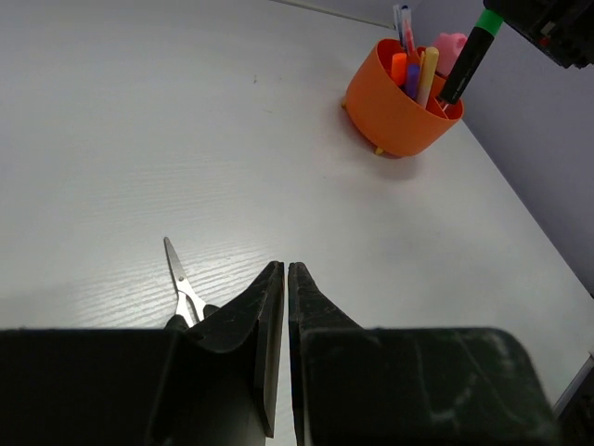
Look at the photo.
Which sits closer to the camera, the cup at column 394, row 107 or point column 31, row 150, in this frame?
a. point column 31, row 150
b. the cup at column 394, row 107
a
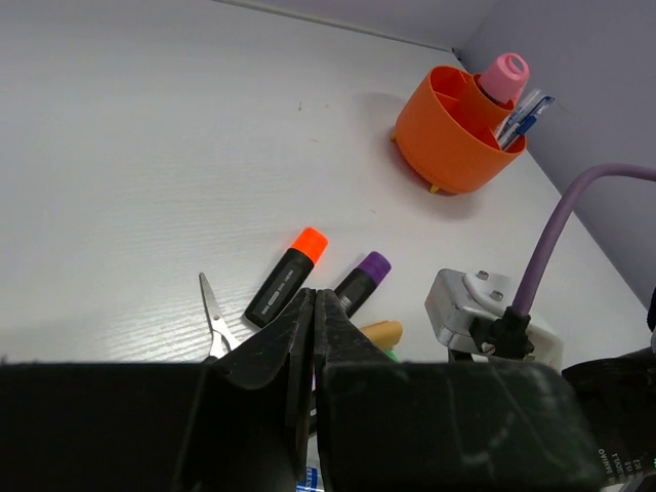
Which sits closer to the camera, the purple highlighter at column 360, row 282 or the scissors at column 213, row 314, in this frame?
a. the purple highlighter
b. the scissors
b
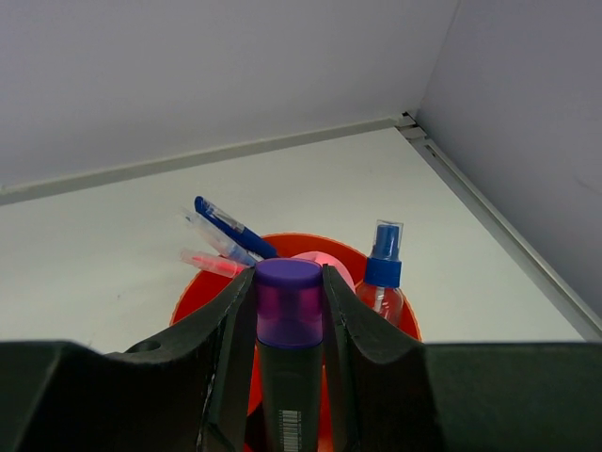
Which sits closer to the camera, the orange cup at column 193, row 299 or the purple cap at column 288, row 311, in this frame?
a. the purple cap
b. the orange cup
a
